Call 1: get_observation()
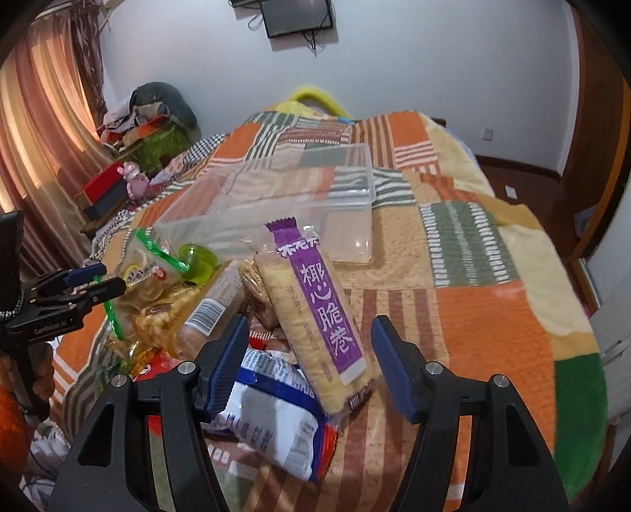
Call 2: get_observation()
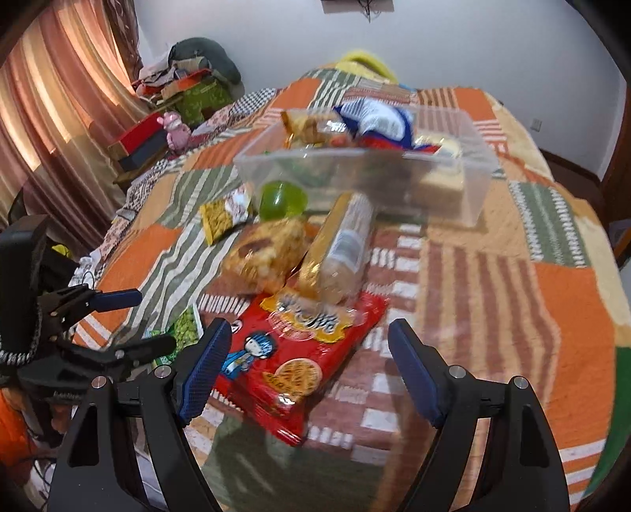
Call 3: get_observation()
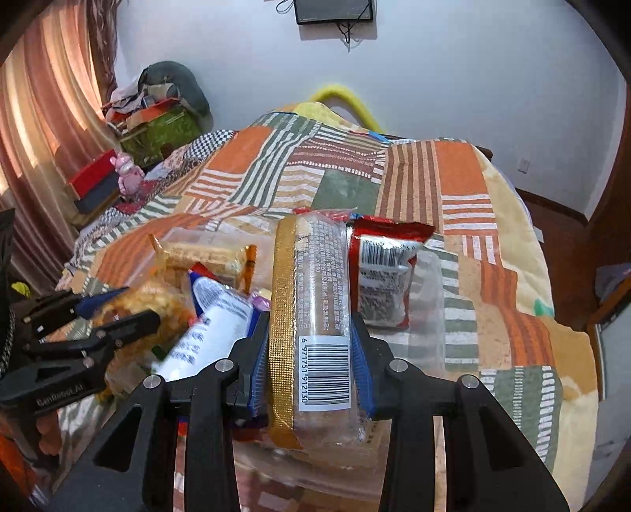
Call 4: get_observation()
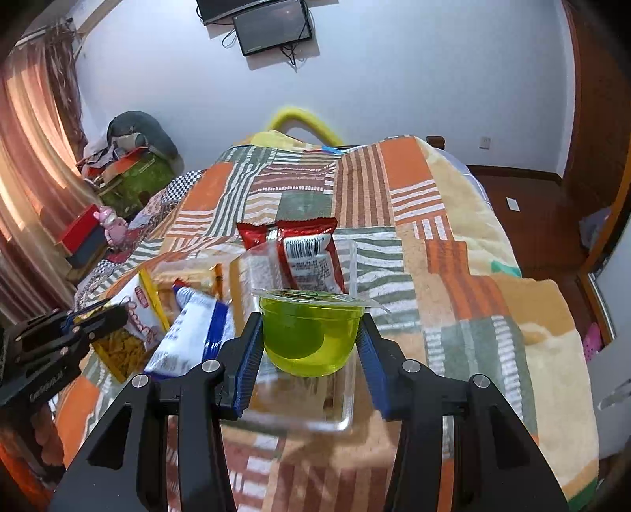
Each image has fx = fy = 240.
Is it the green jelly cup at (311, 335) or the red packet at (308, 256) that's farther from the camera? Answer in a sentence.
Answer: Of the pair the green jelly cup at (311, 335) and the red packet at (308, 256), the one farther out is the red packet.
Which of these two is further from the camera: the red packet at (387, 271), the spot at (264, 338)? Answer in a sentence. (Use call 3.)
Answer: Comparing the red packet at (387, 271) with the spot at (264, 338), the object at greater depth is the red packet at (387, 271).
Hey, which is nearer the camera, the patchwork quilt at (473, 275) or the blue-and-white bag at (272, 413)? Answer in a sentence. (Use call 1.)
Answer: In the depth comparison of the patchwork quilt at (473, 275) and the blue-and-white bag at (272, 413), the closer one is the blue-and-white bag.
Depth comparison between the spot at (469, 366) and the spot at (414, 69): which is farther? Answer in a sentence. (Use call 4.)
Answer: Of the spot at (469, 366) and the spot at (414, 69), the camera is farther from the spot at (414, 69).
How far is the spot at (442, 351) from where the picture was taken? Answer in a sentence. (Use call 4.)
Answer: The spot at (442, 351) sits 7.0 inches from the camera.
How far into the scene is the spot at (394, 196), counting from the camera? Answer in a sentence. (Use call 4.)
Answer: The estimated depth of the spot at (394, 196) from the camera is 18.2 inches.
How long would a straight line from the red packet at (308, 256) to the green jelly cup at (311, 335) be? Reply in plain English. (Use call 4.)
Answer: Straight-line distance, the red packet at (308, 256) to the green jelly cup at (311, 335): 4.0 inches.
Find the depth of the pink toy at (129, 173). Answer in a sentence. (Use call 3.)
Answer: Seen from the camera, the pink toy at (129, 173) lies at a depth of 30.4 inches.
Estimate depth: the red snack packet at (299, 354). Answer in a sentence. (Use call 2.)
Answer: The distance from the camera to the red snack packet at (299, 354) is 5.2 inches.
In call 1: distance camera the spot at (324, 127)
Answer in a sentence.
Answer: Measured from the camera, the spot at (324, 127) is 27.7 inches away.
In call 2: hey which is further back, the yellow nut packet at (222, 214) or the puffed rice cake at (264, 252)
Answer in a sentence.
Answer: When the yellow nut packet at (222, 214) and the puffed rice cake at (264, 252) are compared by camera distance, the farther is the yellow nut packet.
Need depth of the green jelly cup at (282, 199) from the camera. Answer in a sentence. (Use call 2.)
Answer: The distance between the lens and the green jelly cup at (282, 199) is 8.8 inches.
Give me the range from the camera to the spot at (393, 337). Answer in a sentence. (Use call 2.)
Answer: The estimated depth of the spot at (393, 337) from the camera is 4.1 inches.
